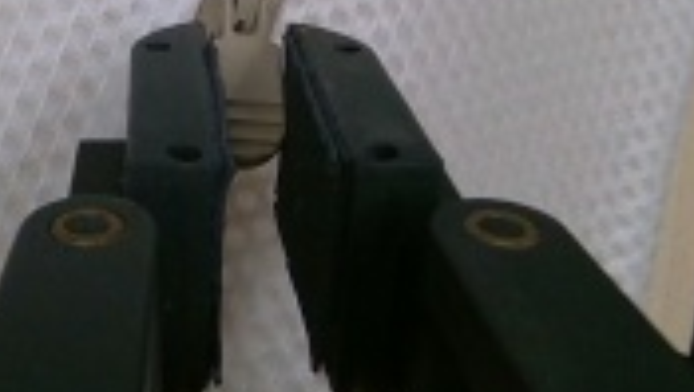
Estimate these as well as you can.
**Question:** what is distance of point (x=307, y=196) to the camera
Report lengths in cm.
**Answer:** About 9.2 cm from the camera.

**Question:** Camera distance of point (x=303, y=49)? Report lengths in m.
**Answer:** Around 0.101 m.

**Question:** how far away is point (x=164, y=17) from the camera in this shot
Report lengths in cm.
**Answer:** Close to 12.9 cm.

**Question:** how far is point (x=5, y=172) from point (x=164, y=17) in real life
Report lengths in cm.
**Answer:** My estimate is 3.4 cm.

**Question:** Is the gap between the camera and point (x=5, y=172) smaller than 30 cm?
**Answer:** yep

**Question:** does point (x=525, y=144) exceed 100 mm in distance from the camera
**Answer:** yep

